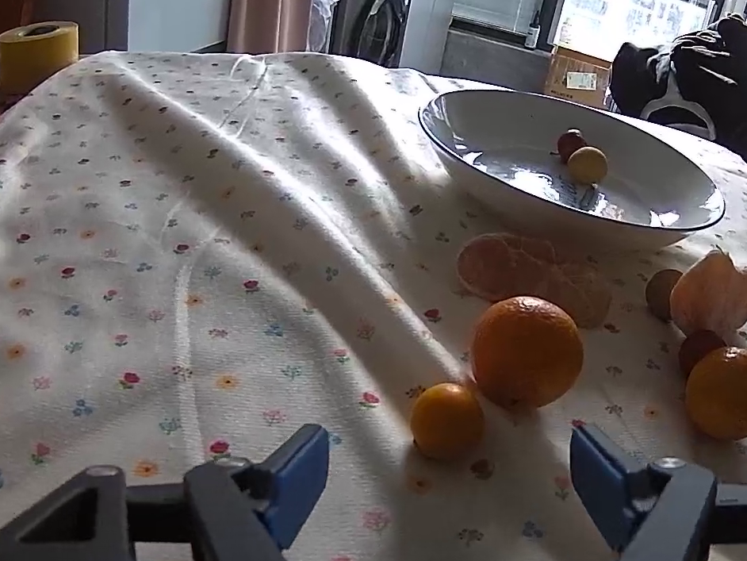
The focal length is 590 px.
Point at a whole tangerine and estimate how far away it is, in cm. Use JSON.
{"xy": [527, 347], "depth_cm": 20.2}
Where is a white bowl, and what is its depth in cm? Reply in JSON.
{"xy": [496, 139], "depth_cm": 41.8}
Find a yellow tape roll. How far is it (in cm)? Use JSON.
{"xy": [33, 53], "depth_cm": 37.9}
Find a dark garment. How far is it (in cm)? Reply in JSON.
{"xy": [721, 63], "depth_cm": 116.3}
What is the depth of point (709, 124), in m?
1.199
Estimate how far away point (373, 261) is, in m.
0.284
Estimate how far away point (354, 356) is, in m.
0.225
